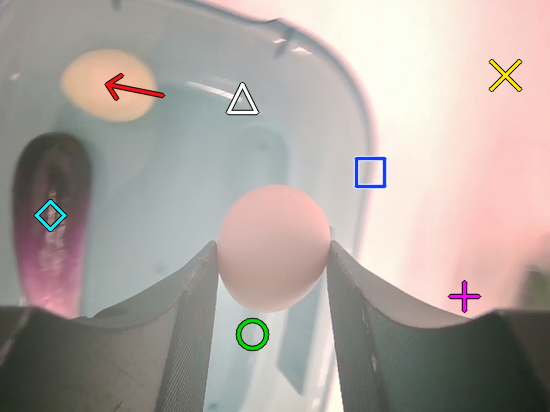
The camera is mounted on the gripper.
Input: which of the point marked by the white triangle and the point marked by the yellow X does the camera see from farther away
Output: the point marked by the yellow X
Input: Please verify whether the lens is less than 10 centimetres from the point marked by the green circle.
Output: no
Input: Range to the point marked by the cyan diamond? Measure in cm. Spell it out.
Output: twenty-two centimetres
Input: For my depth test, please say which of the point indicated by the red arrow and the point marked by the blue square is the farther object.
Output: the point marked by the blue square
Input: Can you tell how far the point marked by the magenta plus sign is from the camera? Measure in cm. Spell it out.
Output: thirty-seven centimetres
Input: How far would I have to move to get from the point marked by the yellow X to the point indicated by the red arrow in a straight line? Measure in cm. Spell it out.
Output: thirty-nine centimetres
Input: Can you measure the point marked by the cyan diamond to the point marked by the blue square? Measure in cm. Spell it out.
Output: twenty-six centimetres
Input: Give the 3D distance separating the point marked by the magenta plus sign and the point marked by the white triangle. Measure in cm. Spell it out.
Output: thirty-one centimetres
